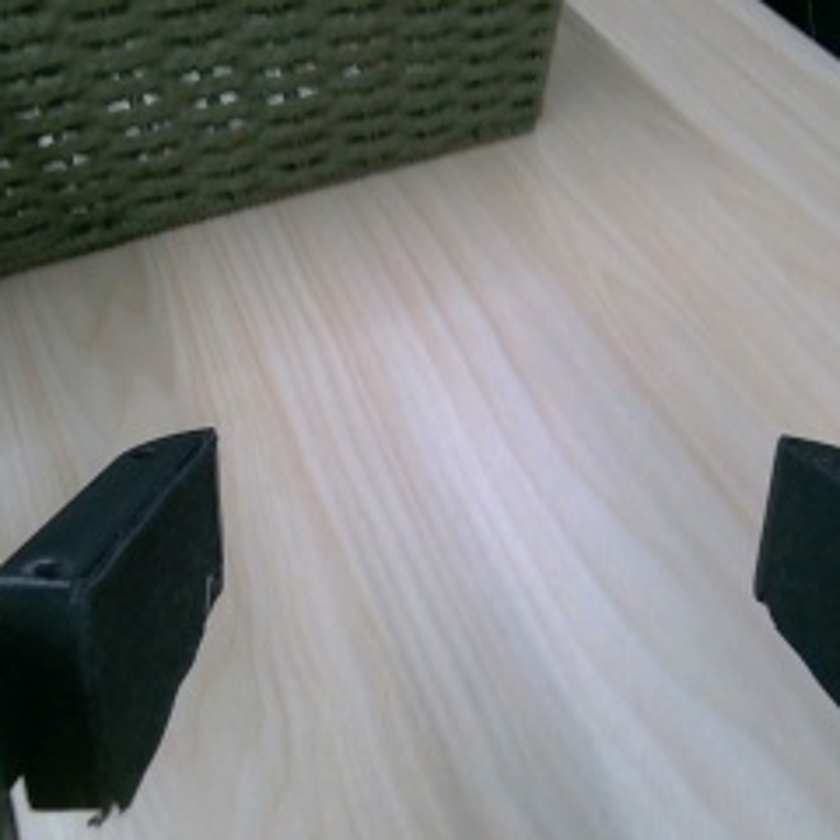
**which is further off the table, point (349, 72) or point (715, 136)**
Point (349, 72).

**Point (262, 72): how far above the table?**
5.5 cm.

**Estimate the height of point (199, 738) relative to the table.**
0.0 cm.

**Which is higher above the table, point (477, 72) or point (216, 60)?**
Point (216, 60).

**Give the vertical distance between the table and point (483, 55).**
4.0 cm.

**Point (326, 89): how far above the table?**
4.3 cm.

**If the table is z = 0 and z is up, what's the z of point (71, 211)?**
2.3 cm.

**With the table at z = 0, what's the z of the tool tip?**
11.0 cm.

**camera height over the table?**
20.7 cm.

